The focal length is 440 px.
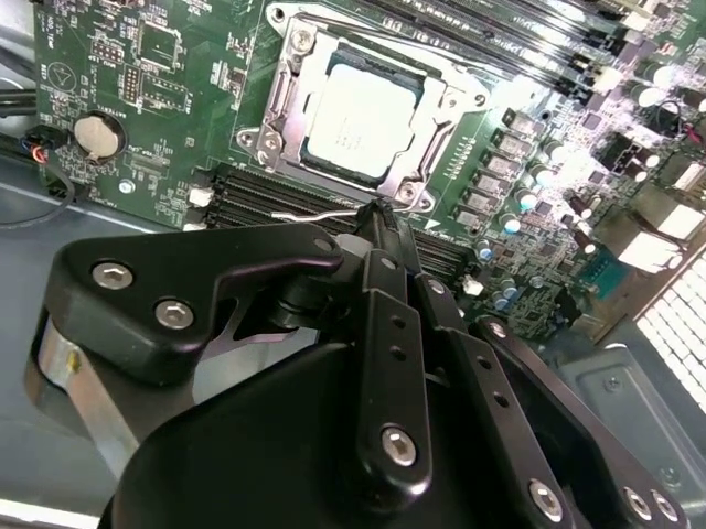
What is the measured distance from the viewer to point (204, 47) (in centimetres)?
18.7

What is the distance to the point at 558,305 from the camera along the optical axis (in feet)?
0.838

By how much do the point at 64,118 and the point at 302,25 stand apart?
12.4 cm

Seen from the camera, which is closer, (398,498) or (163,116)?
(398,498)

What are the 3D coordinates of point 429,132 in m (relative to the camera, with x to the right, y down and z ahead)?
(0.036, -0.059, 0.200)

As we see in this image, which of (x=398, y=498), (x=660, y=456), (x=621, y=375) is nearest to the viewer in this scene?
(x=398, y=498)

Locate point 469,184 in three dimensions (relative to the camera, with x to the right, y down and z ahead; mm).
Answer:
(60, -39, 221)

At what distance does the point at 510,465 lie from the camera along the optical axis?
0.070 metres

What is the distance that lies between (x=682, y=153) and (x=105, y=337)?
0.806ft

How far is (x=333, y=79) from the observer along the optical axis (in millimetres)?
187

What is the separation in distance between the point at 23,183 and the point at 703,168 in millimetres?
331

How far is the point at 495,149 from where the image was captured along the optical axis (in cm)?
20.9

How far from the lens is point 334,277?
0.114 meters

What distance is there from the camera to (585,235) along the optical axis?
0.760ft

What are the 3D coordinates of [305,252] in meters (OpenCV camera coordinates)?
(-0.011, -0.002, 0.108)

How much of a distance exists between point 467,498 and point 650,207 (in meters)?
0.198

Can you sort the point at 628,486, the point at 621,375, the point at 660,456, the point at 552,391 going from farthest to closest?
the point at 621,375
the point at 660,456
the point at 552,391
the point at 628,486

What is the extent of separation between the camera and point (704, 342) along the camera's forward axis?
0.186 metres

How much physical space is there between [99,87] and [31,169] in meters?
0.072

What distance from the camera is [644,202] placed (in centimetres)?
21.3

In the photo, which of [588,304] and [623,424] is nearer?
[623,424]

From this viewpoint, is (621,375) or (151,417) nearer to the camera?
(151,417)

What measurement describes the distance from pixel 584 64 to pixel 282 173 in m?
0.142
